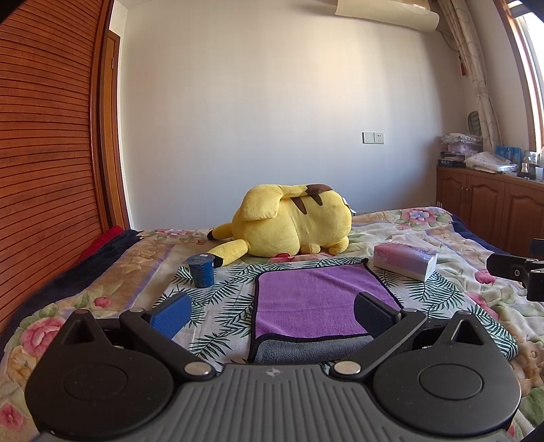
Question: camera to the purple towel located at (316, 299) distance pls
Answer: 475 mm

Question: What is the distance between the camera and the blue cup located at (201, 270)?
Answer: 535 mm

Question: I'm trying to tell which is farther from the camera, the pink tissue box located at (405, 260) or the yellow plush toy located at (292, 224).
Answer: the yellow plush toy

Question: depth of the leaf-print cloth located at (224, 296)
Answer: 516 mm

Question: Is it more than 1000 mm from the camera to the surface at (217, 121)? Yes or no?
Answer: yes

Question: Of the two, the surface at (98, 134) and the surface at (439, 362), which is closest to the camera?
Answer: the surface at (439, 362)

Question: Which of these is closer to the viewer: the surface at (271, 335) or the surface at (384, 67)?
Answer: the surface at (271, 335)

